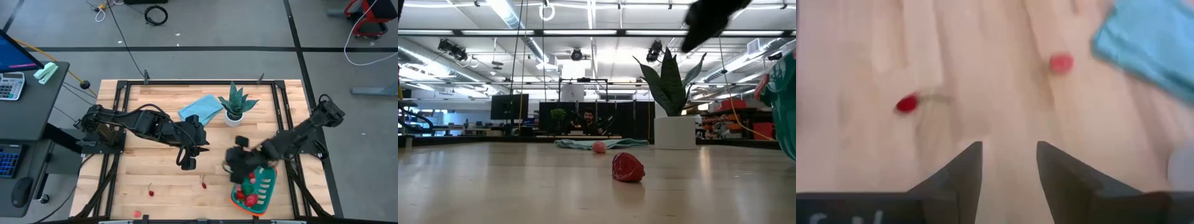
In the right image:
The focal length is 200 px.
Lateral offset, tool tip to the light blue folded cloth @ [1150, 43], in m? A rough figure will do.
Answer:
0.22 to the right
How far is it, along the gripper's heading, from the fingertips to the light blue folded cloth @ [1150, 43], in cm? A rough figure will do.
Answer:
21
